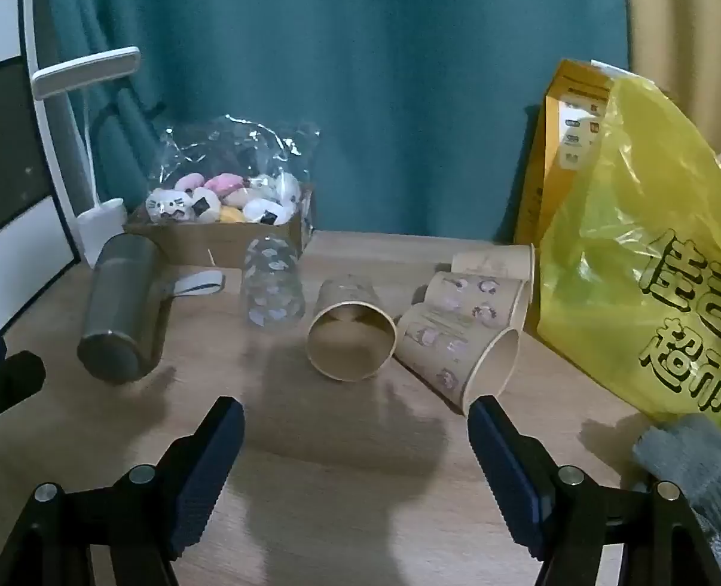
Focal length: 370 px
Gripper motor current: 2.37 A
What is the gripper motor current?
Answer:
The gripper motor current is 2.37 A.
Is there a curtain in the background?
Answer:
Yes, there is.
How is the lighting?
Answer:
The lighting is rather dim, with soft shadows on the table.
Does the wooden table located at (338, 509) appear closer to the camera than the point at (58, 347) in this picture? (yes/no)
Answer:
Yes
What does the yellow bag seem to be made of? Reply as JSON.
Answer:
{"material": "plastic"}
